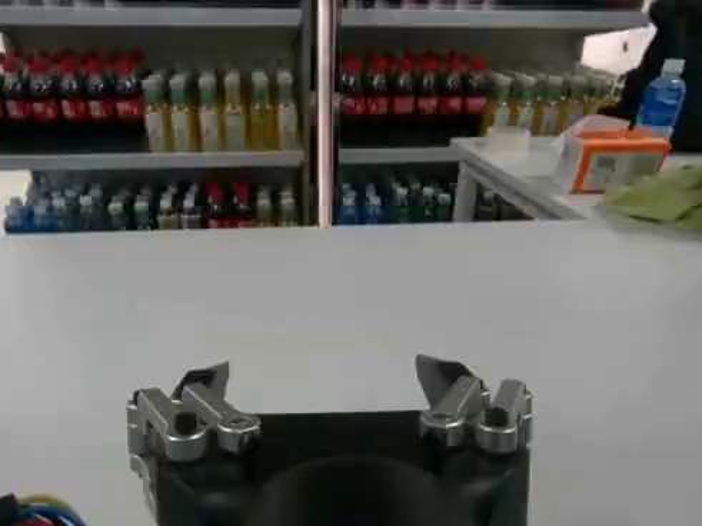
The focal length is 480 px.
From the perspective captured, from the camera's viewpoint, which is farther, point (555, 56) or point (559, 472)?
point (555, 56)

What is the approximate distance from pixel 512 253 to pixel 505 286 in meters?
0.091

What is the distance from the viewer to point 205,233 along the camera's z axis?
62.1cm

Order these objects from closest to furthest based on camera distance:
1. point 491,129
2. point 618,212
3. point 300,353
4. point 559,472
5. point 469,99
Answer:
point 559,472 → point 300,353 → point 618,212 → point 491,129 → point 469,99

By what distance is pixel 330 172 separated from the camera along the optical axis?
127.6 cm

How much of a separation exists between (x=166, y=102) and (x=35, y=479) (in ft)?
3.941

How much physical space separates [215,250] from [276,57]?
47.64 inches

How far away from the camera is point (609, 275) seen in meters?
0.561

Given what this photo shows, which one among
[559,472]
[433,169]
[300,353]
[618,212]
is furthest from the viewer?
[433,169]

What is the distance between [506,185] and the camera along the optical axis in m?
1.033

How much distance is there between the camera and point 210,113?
1279mm

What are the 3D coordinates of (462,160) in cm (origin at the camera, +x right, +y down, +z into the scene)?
(28.7, -26.5, 125.9)

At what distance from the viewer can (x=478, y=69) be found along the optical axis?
1.404 m

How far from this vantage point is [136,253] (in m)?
0.558

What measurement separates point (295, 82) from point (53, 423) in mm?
1182

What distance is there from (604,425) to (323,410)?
19.9 cm

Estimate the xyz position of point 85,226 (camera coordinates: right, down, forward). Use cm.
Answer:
(-78.6, -10.8, 133.6)

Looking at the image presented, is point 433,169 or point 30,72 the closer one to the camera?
point 30,72

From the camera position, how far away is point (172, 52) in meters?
1.495

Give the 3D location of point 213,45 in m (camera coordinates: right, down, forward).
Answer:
(-0.448, -0.709, 1.515)

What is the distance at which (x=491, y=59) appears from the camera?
1.672 meters

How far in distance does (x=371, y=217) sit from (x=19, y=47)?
48.34 inches

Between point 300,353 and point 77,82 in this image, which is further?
point 77,82
